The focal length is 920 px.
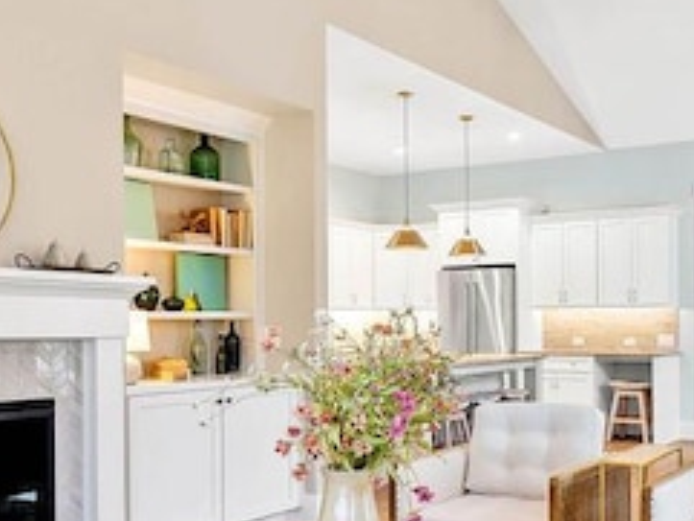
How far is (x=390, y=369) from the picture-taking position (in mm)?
1915

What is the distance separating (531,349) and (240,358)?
4.19m

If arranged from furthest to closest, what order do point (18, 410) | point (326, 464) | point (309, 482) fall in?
point (309, 482)
point (18, 410)
point (326, 464)

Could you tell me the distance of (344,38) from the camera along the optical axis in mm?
5386

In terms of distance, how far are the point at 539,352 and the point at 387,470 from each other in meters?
6.79

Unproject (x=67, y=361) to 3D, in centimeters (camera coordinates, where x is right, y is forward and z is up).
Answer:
(-114, 396, -43)

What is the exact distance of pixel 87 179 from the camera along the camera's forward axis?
4050mm

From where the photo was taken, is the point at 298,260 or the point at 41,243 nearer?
the point at 41,243

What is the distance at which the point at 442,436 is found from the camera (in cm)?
463

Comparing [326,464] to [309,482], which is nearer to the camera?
[326,464]

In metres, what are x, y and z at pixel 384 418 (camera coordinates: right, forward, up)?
(0.08, 1.89, -0.33)

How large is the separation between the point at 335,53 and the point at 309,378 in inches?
157

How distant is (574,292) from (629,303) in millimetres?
536

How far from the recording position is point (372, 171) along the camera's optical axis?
9.43 metres

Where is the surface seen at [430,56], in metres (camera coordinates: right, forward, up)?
(0.56, 5.96, 1.29)

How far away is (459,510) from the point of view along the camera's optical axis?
132 inches

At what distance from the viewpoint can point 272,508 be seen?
16.2ft

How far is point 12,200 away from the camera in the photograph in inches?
148

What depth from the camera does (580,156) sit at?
8541mm

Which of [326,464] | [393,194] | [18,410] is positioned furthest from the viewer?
[393,194]

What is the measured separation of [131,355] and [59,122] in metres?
1.41

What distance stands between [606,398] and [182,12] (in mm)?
5587

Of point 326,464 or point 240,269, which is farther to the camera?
point 240,269
